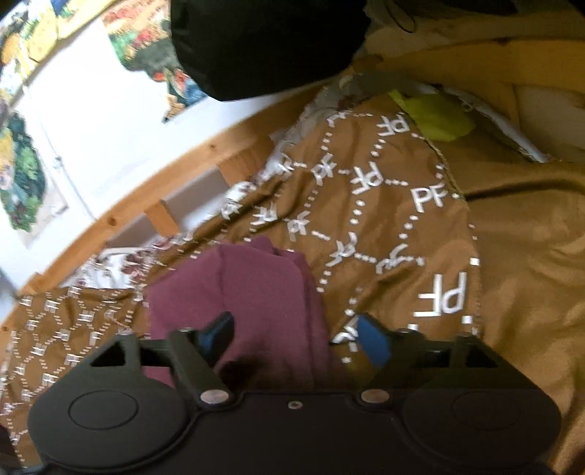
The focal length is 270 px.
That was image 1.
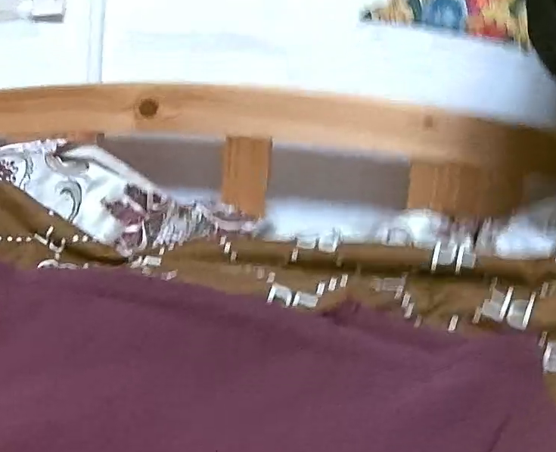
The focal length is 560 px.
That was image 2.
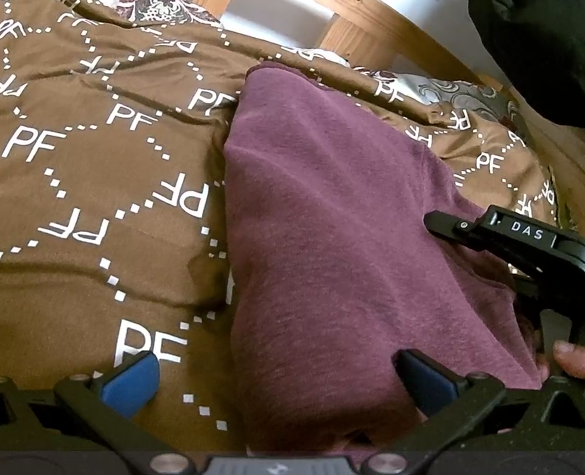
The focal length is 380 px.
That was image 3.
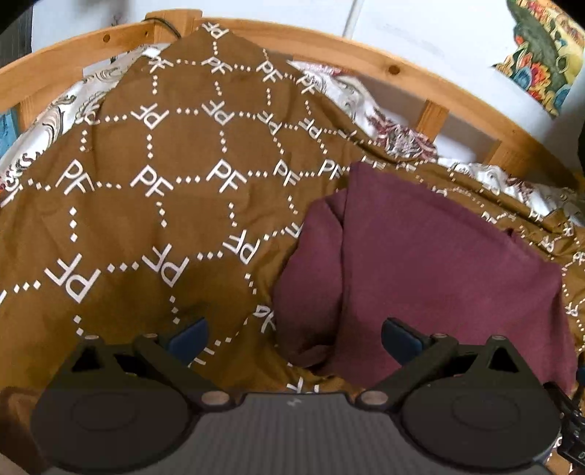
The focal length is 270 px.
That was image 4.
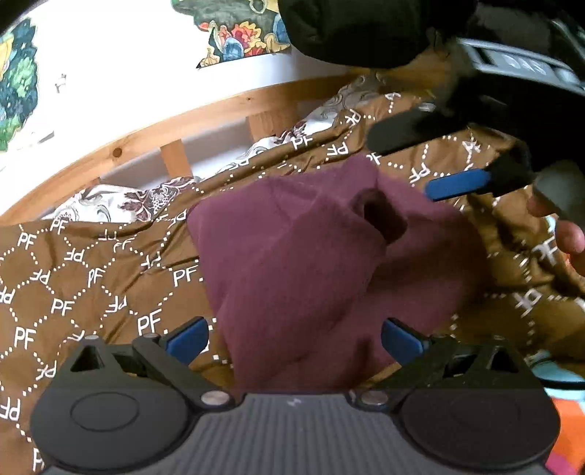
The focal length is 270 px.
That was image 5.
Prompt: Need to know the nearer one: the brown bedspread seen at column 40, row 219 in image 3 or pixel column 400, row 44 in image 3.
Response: In the comparison between the brown bedspread seen at column 40, row 219 in image 3 and pixel column 400, row 44 in image 3, the closer to the camera is the brown bedspread seen at column 40, row 219 in image 3.

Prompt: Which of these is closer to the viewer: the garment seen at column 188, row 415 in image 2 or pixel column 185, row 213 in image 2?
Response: Between the garment seen at column 188, row 415 in image 2 and pixel column 185, row 213 in image 2, the one more in the foreground is the garment seen at column 188, row 415 in image 2.

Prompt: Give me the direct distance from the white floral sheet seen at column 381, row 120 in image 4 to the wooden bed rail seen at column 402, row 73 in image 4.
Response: The direct distance between the white floral sheet seen at column 381, row 120 in image 4 and the wooden bed rail seen at column 402, row 73 in image 4 works out to 103 mm.

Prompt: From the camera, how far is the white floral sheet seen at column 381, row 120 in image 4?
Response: The range from the camera to the white floral sheet seen at column 381, row 120 in image 4 is 407 mm.

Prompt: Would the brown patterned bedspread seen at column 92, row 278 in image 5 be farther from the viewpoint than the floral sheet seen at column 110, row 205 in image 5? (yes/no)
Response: no

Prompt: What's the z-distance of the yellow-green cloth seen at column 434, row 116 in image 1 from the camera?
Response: The estimated depth of the yellow-green cloth seen at column 434, row 116 in image 1 from the camera is 245 mm.

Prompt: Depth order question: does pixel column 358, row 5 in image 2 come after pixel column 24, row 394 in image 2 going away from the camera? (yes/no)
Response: yes

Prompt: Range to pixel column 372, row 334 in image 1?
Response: The image puts pixel column 372, row 334 in image 1 at a depth of 106 mm.

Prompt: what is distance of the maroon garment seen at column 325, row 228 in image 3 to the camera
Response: From where the picture was taken, the maroon garment seen at column 325, row 228 in image 3 is about 162 mm away.

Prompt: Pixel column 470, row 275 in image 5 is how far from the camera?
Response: Pixel column 470, row 275 in image 5 is at a depth of 207 mm.

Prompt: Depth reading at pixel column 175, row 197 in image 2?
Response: From where the picture was taken, pixel column 175, row 197 in image 2 is about 598 mm away.

